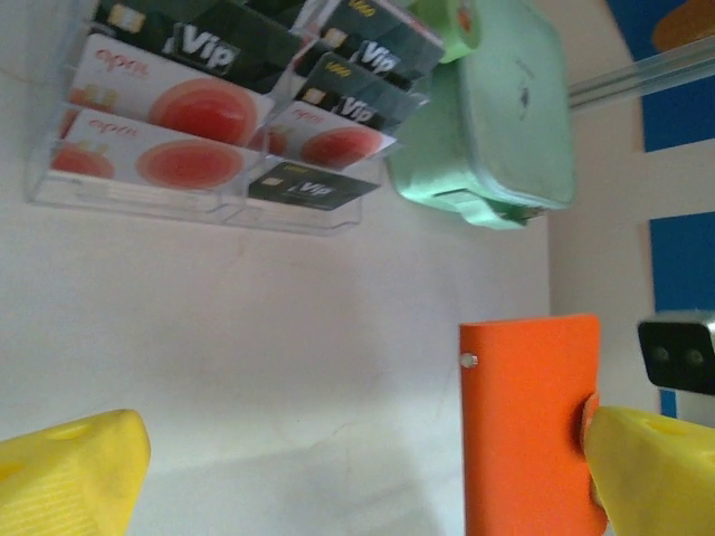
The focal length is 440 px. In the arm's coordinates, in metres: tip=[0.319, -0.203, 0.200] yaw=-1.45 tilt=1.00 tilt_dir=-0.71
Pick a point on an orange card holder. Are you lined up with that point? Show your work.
Orange card holder: at (527, 430)
Going straight down, the gripper lands at: (82, 380)
Gap right in the image ≈ 0.115 m
Gap up in the image ≈ -0.020 m
Image right, in the arm's axes = (cos(yaw), sin(yaw)) = (cos(-1.45), sin(-1.45)) = (0.121, -0.993)
Image up, in the arm's axes = (-sin(yaw), cos(yaw)) = (0.993, 0.121)
Move = gap right × image right + gap up × image up = 0.115 × (0.121, -0.993) + (-0.020) × (0.993, 0.121) = (-0.006, -0.117) m
Target = tip + move = (0.319, -0.203) + (-0.006, -0.117) = (0.313, -0.320) m
Distance to move = √((-0.006)² + (-0.117)²) = 0.117 m
Lined up (within 0.02 m)? 0.117 ≥ 0.02, so no
